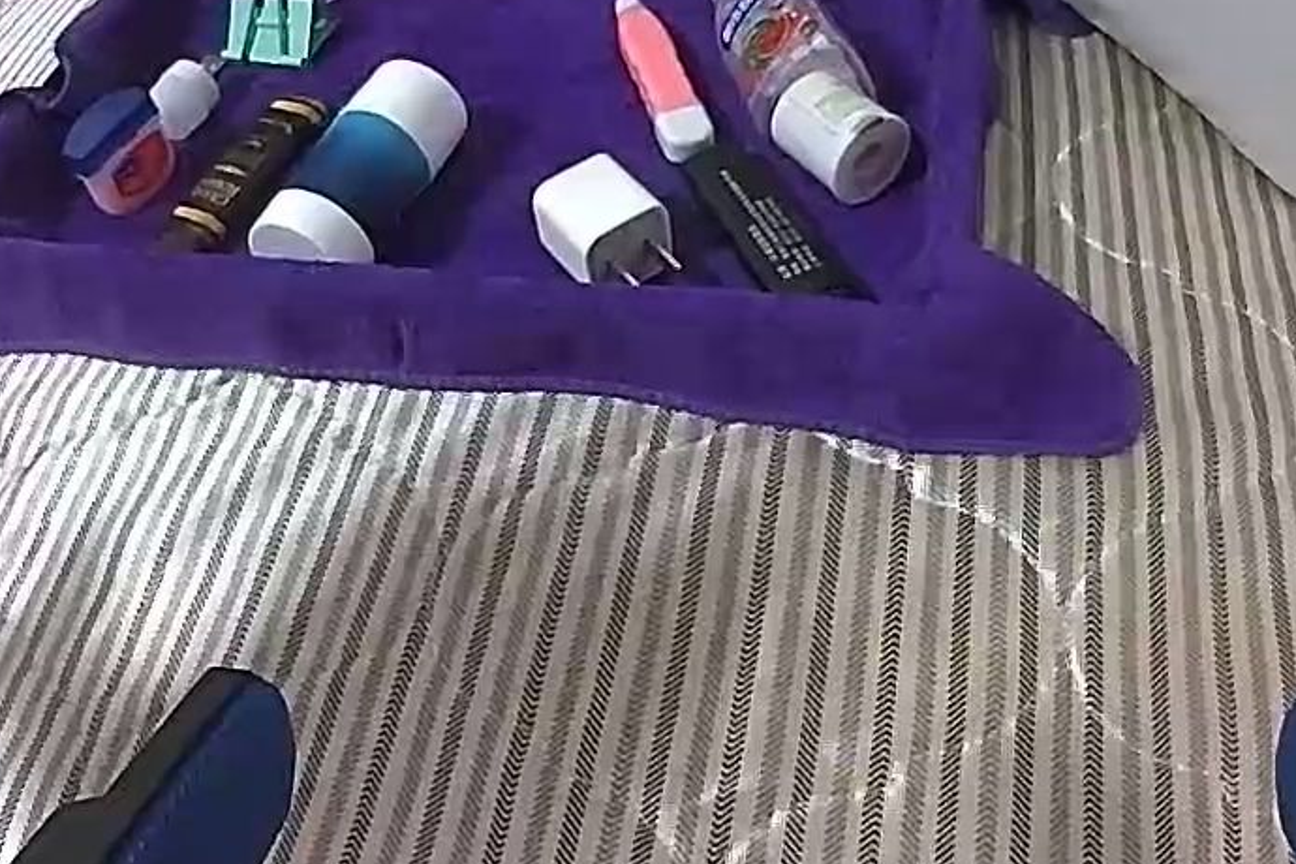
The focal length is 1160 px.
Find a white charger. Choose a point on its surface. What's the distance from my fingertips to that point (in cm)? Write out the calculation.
Where the fingertips would meet: at (799, 671), depth ≈ 12.9 cm
White charger: at (601, 230), depth ≈ 30.2 cm
Ahead = object depth − fingertip depth = 30.2 − 12.9 = 17.3 cm
Right of the fingertips ≈ -5.1 cm
Down from the fingertips ≈ -6.9 cm
Total distance = √(ahead² + right² + down²) = √(17.3² + (-5.1)² + (-6.9)²) = 19.3 cm
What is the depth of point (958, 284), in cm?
27.2
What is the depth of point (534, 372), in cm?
29.7
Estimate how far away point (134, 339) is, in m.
0.305
